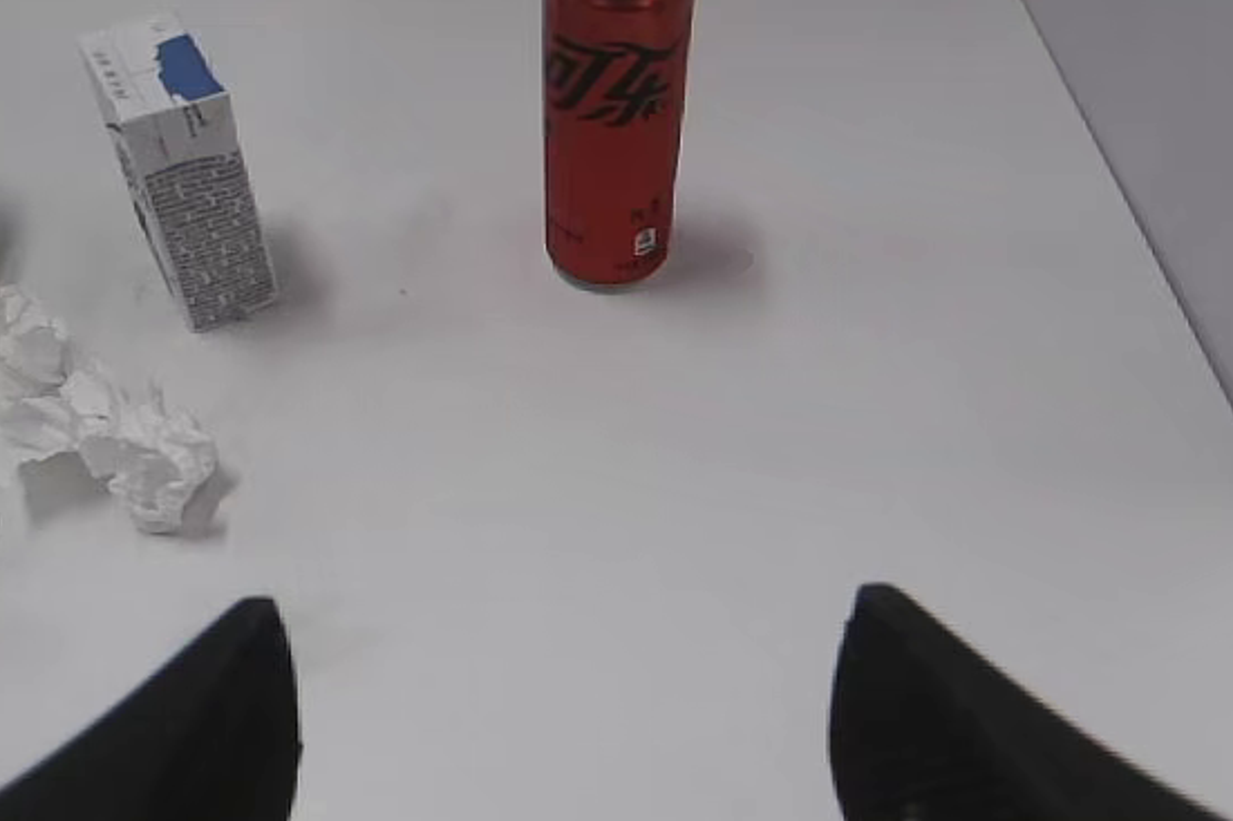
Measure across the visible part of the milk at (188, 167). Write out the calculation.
True size ≈ 4.5 cm
Edges: (127, 190), (241, 149)
Apparent size = √((241 - 127)² + (190 - 149)²) = 121 px
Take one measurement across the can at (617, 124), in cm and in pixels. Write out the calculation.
True size ≈ 5.3 cm
Edges: (544, 124), (681, 124)
Apparent size = 681 - 544 = 137 px
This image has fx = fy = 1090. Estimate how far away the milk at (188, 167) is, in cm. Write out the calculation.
Depth = focal length × true size / apparent size = 1090 × 4.5 / 121 = 40.5 cm
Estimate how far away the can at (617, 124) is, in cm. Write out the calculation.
Depth = focal length × true size / apparent size = 1090 × 5.3 / 137 = 42.2 cm
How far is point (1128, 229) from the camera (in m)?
0.514
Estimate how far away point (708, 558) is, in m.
0.396
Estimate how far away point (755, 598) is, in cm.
38.7
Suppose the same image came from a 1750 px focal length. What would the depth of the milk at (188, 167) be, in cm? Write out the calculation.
Depth = focal length × true size / apparent size = 1750 × 4.5 / 121 = 65.1 cm
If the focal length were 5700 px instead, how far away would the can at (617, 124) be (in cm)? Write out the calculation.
Depth = focal length × true size / apparent size = 5700 × 5.3 / 137 = 220.5 cm
